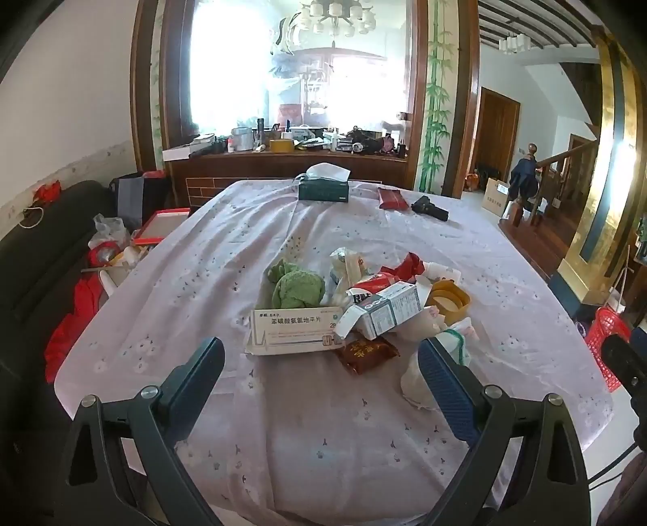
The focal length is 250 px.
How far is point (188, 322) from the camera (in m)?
0.305
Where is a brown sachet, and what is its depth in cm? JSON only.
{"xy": [362, 355], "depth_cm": 25.1}
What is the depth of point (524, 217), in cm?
236.9
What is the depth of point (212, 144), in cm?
99.9
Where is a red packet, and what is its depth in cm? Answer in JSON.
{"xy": [392, 200], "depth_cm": 70.3}
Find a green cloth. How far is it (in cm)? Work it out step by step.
Pixel: (299, 289)
Edges: (276, 284), (324, 284)
Size in pixels = 324 - 276 = 48 px
True size ≈ 6.4 cm
Distance = focal length · true size / size in pixels = 250 · 6.4 / 48 = 33.3 cm
